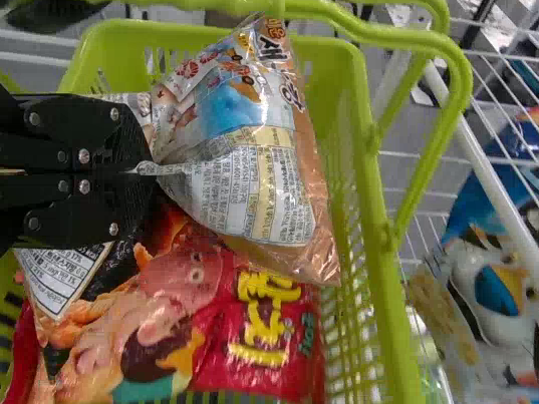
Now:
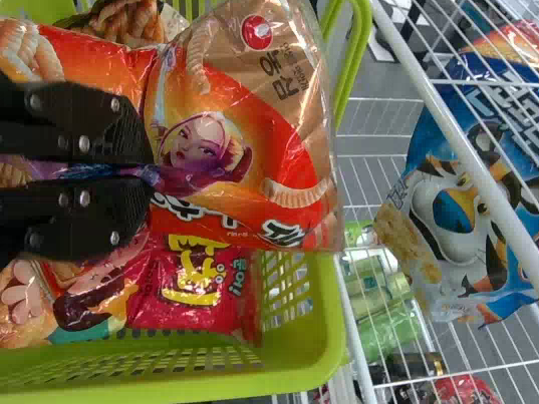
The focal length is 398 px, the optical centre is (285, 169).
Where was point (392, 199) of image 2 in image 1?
[429, 265]
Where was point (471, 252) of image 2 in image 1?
[516, 339]
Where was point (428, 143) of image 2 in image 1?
[474, 211]
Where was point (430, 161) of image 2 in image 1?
[474, 231]
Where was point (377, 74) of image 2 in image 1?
[415, 117]
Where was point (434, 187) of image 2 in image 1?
[477, 260]
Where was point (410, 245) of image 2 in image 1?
[445, 318]
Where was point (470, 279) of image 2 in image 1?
[513, 369]
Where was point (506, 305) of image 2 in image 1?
out of view
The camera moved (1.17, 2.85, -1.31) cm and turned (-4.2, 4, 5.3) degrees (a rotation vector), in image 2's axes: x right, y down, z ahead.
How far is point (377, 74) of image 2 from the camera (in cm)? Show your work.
Match in image 1: (415, 117)
Lens distortion: small
Without the rotation = (415, 117) rotated by (4.2, -4, -5.3) degrees = (380, 78)
Shift in y = 78 − 74 = 4 px, too small to triangulate
Depth ≈ 212.3 cm
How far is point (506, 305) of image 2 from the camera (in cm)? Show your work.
Match in image 1: out of view, so can't triangulate
Depth ≈ 42.3 cm
